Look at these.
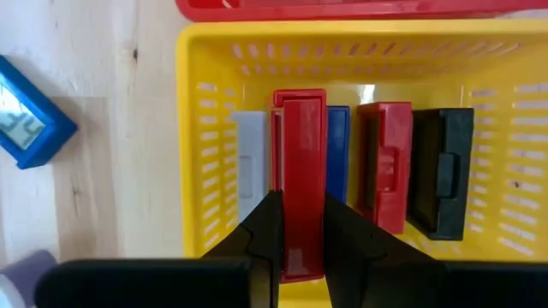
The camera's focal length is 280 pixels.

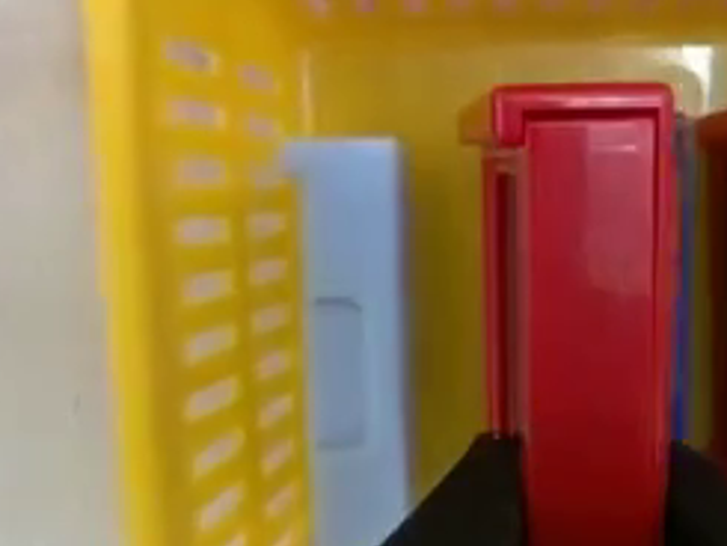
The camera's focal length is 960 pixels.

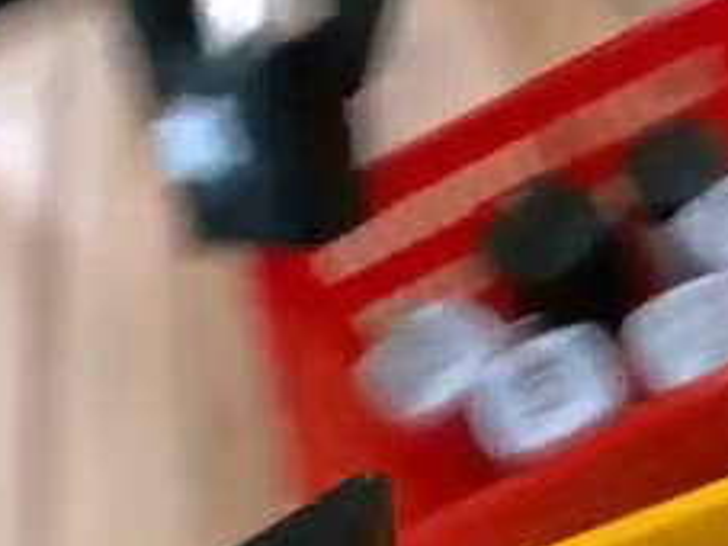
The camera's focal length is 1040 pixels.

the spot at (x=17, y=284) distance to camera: 423 millimeters
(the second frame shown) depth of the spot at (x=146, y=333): 110 millimeters
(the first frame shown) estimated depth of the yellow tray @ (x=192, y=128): 109 millimeters
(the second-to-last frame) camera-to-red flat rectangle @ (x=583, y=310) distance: 84 millimeters
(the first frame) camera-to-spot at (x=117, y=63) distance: 163 millimeters
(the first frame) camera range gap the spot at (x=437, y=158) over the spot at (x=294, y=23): 27 millimeters
